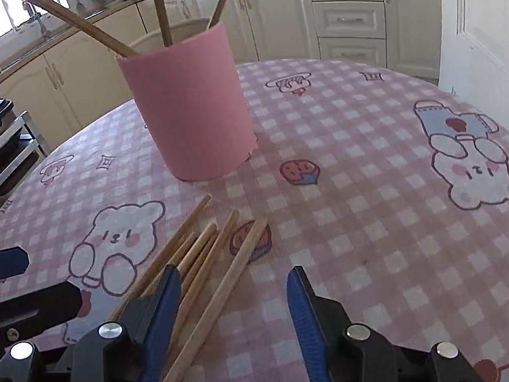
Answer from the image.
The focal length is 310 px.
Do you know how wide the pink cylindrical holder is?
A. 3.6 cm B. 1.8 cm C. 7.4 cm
C
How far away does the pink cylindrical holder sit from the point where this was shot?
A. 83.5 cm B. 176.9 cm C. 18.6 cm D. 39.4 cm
C
